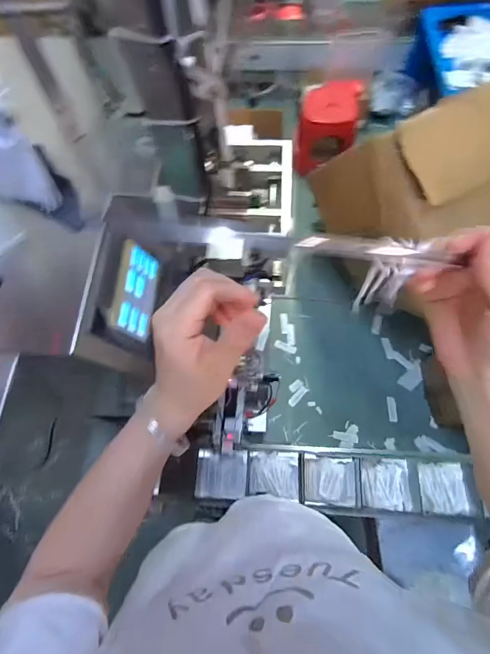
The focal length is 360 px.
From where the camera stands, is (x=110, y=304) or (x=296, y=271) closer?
(x=110, y=304)

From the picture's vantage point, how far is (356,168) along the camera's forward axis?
3.346ft

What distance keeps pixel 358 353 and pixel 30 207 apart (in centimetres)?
121.5

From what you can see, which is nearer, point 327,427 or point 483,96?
point 483,96

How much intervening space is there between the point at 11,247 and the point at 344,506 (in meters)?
0.985

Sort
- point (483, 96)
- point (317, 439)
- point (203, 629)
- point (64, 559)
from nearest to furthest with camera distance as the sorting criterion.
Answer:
1. point (203, 629)
2. point (64, 559)
3. point (483, 96)
4. point (317, 439)

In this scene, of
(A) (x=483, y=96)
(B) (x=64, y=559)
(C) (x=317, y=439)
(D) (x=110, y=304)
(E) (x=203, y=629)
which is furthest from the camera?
(C) (x=317, y=439)

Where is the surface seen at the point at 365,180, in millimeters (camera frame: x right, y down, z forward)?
(334, -404, 1005)

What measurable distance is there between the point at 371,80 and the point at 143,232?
1812 mm

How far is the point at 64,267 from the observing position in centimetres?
72.3

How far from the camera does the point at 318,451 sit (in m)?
1.072

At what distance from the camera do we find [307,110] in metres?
1.760

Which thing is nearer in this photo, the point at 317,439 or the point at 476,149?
the point at 476,149

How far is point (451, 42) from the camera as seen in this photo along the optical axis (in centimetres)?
147.4

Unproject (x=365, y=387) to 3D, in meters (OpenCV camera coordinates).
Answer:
(0.480, 0.243, 1.454)

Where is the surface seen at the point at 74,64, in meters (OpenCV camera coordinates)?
(-0.269, -0.413, 0.574)

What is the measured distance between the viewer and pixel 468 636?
232mm

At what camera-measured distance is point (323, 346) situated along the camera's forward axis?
1.484 m

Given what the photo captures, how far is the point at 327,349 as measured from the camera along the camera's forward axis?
148.6 centimetres

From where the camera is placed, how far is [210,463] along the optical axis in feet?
3.483

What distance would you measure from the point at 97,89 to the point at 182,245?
296 millimetres

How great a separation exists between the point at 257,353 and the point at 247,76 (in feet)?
4.846

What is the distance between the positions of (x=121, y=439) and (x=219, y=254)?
0.550 meters
